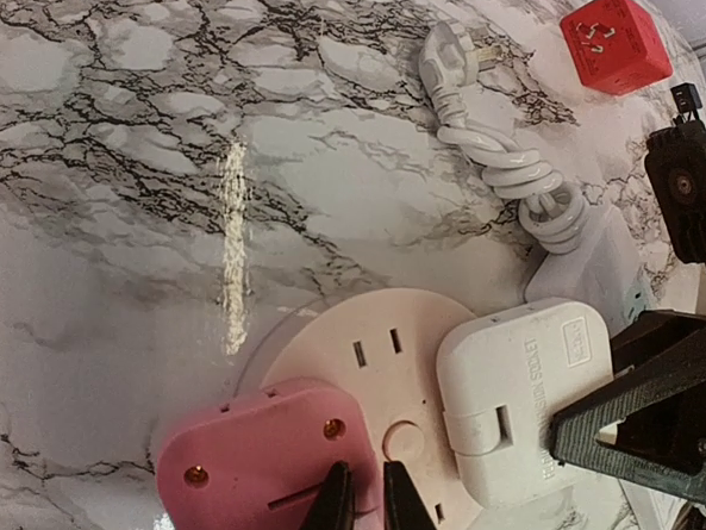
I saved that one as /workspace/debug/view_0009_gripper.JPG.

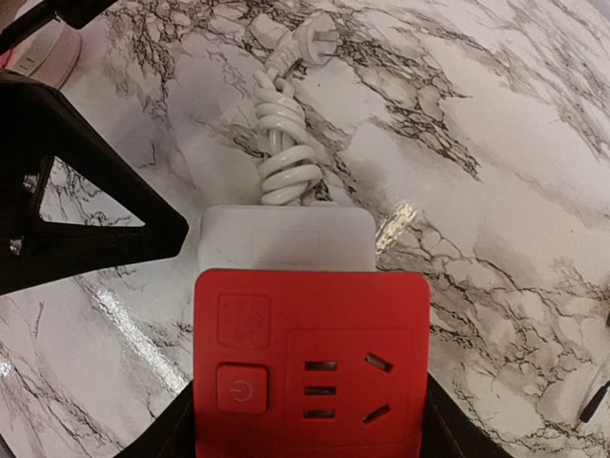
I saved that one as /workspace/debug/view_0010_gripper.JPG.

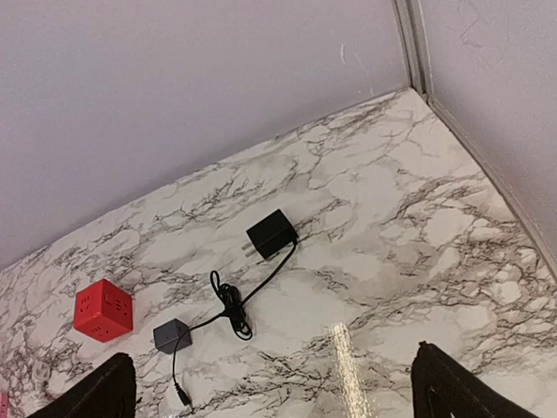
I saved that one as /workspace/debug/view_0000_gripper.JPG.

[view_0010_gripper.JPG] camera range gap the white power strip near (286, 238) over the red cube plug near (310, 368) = 6.6 cm
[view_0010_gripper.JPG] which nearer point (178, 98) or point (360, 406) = Point (360, 406)
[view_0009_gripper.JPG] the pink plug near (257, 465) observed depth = 8.5 cm
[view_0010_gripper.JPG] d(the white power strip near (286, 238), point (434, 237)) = 8.3 cm
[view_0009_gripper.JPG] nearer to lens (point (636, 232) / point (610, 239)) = Point (610, 239)
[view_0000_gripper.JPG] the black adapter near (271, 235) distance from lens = 36.2 cm
